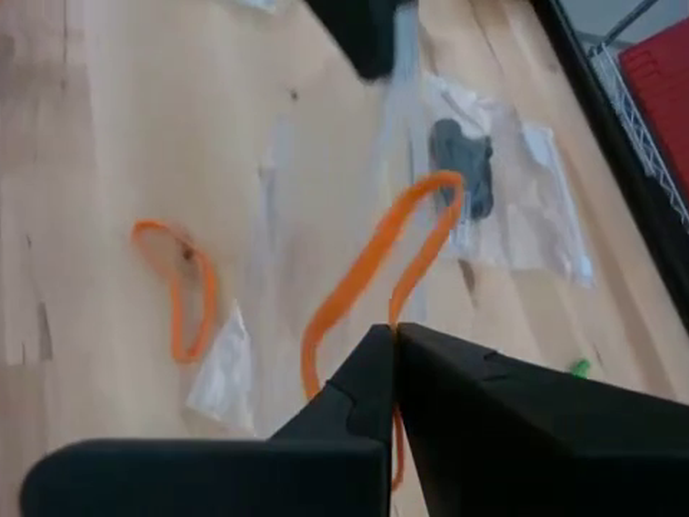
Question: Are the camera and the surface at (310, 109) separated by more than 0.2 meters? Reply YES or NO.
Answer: YES.

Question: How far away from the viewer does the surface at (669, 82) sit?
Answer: About 1.183 meters.

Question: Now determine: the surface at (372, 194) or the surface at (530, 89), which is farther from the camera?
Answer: The surface at (530, 89).

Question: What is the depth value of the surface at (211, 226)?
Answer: About 0.267 meters.

